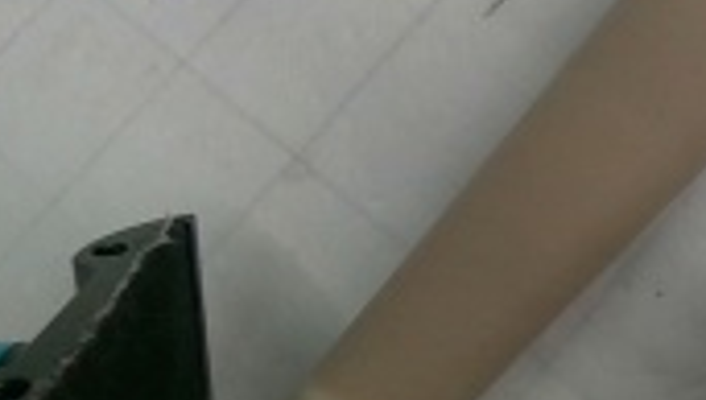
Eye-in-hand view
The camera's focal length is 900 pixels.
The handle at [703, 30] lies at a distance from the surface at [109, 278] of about 6.5 cm.
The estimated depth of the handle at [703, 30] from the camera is 9.4 cm.
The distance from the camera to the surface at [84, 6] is 12.1 cm.
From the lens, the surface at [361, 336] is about 9.3 cm away.
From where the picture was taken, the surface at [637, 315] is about 10.2 cm away.
